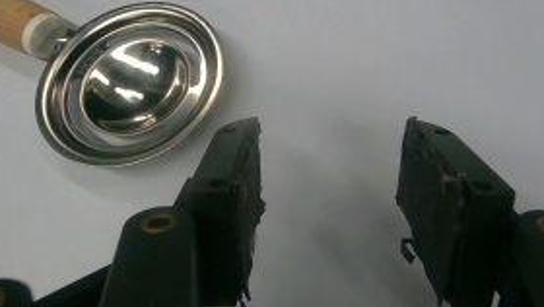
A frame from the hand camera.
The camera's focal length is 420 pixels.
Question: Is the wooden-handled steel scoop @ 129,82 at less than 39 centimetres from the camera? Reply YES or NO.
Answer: YES

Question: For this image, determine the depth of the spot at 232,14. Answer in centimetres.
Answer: about 19 centimetres

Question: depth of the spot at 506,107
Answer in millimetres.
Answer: about 150 millimetres

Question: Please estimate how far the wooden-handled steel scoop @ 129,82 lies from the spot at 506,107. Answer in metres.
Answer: about 0.14 metres

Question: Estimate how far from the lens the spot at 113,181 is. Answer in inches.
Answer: about 6 inches

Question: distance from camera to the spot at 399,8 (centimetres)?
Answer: about 18 centimetres

